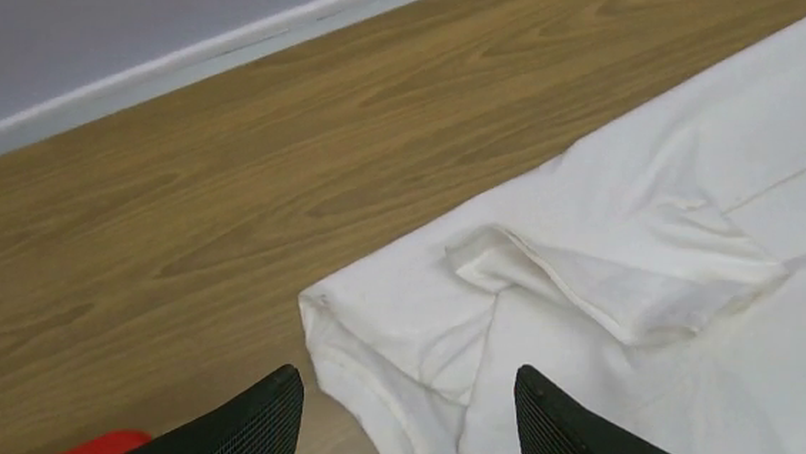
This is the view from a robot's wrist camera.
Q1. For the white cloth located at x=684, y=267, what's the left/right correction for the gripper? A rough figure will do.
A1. right 17 cm

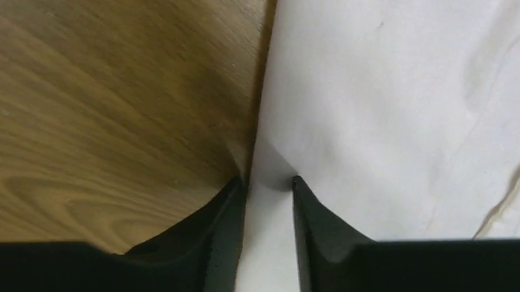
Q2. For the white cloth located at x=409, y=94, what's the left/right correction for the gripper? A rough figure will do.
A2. right 6 cm

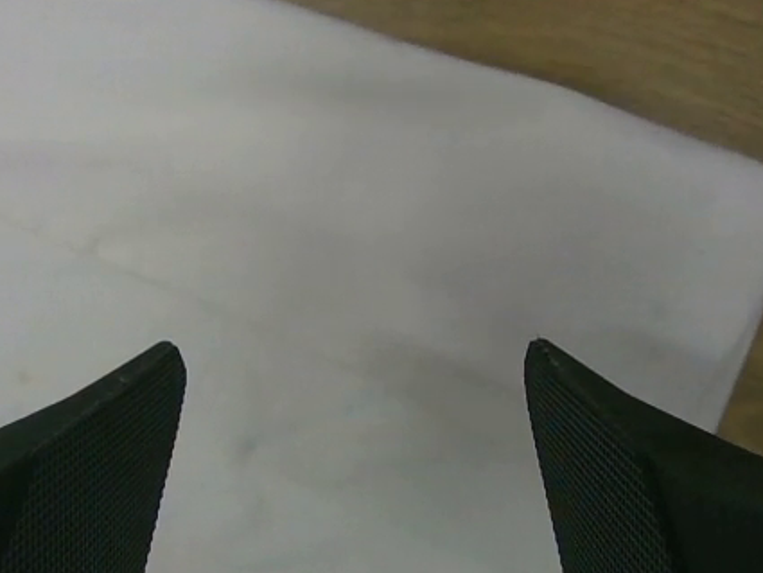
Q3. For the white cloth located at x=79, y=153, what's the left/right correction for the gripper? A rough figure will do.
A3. left 9 cm

